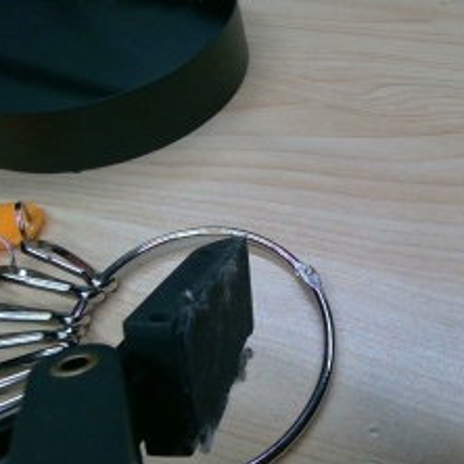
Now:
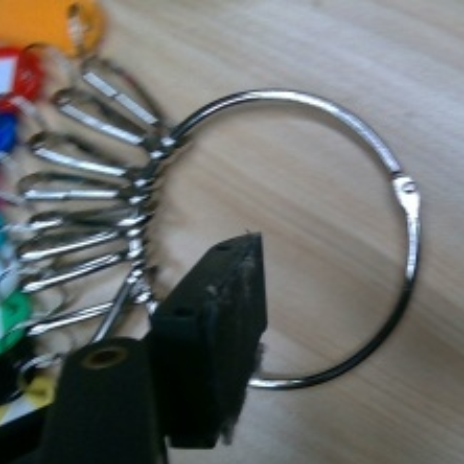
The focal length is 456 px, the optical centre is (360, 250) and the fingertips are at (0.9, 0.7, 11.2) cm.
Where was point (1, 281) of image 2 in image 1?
out of view
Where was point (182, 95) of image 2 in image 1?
[109, 254]
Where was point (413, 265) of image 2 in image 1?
[330, 328]
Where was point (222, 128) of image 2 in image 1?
[145, 270]
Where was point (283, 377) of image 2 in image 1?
out of view
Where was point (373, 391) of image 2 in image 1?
out of view
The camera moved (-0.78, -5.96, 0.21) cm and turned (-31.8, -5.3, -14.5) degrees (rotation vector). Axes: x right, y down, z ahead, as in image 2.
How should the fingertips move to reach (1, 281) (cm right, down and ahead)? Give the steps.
Match in image 1: out of view, so can't triangulate
Depth by eye ≈ 13.2 cm
Right of the camera = (x − centre x) × depth ÷ focal length = (1 − 360) × 13.2 ÷ 456 = -10.4 cm
Down from the camera = (y − centre y) × depth ÷ focal length = (281 − 250) × 13.2 ÷ 456 = 0.9 cm
Offset = (right, down, depth) − fingertips = (-10.4, 0.9, 13.2) − (0.9, 0.7, 11.2) = (-11.3, 0.2, 2.0) cm
Would closing now pinch that exact spot? no
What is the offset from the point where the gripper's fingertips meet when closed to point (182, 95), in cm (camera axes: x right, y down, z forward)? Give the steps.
Match in image 1: (109, 254)
Lens distortion: small
Corrected for the turn = (109, 254) rotated by (31.8, 5.3, 14.5) degrees = (160, -92)
Shift in y = -92 − 95 = -187 px
Pixels from centre = -92 − 250 = -342 px
Depth = (focal length × move down − pixels from centre × move ahead) ÷ shift = (456 × (-5.96) − (-342) × 0.21) ÷ (-187) = (-2717.76 − (-71.82)) ÷ (-187) = -2645.94 ÷ (-187) = 14.1 cm
Right of the camera = (x − centre x) × depth ÷ focal length = (182 − 360) × 14.1 ÷ 456 = -5.5 cm
Down from the camera = (y − centre y) × depth ÷ focal length = (95 − 250) × 14.1 ÷ 456 = -4.8 cm
Offset = (right, down, depth) − fingertips = (-5.5, -4.8, 14.1) − (0.9, 0.7, 11.2) = (-6.4, -5.5, 2.9) cm
Would closing now pinch that exact spot? no
